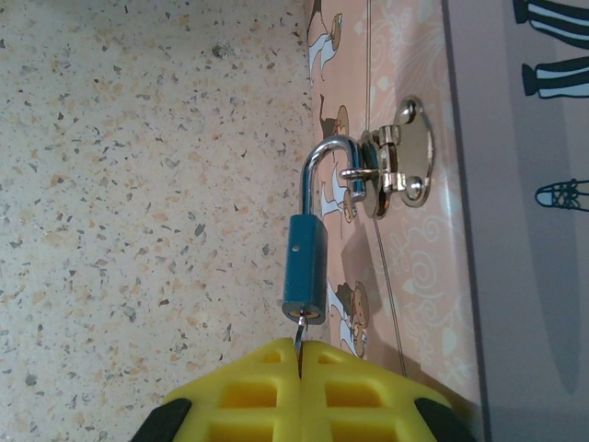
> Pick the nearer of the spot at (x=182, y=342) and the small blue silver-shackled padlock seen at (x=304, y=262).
The small blue silver-shackled padlock seen at (x=304, y=262)
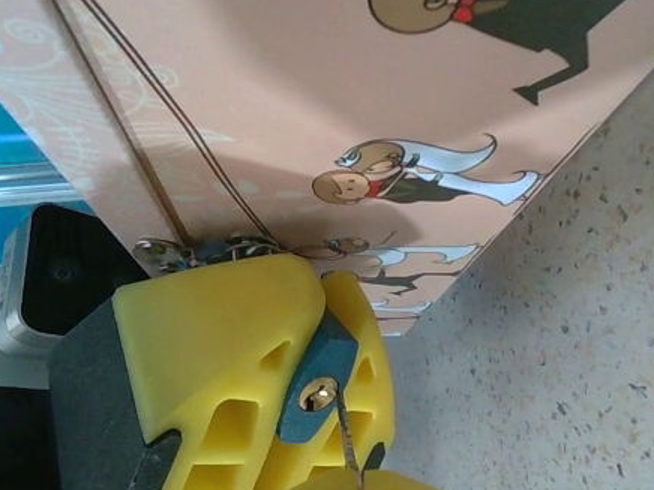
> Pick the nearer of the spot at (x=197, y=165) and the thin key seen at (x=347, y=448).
The spot at (x=197, y=165)
